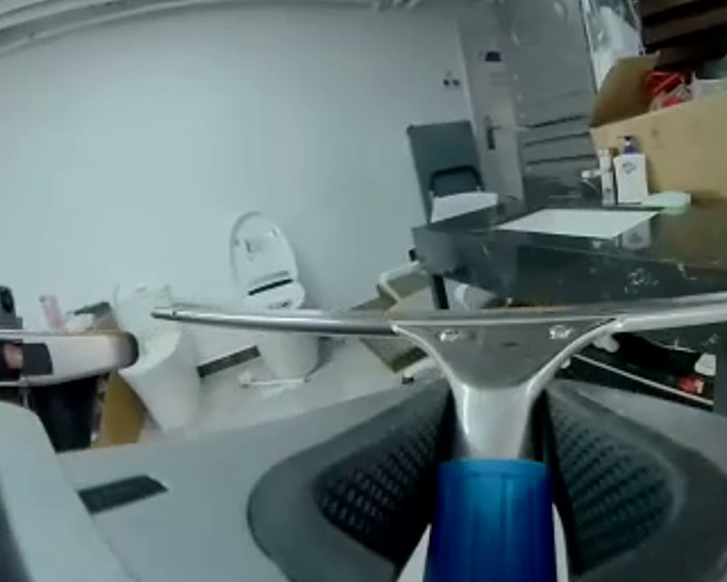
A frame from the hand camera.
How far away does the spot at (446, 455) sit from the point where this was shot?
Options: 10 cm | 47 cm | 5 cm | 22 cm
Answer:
10 cm
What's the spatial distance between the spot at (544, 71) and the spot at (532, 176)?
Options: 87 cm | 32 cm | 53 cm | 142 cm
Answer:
53 cm
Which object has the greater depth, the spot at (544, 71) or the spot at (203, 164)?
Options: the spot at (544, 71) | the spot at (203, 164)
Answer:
the spot at (203, 164)
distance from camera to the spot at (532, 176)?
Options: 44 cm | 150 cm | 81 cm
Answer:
150 cm
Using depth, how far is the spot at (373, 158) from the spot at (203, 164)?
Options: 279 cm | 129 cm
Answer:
129 cm
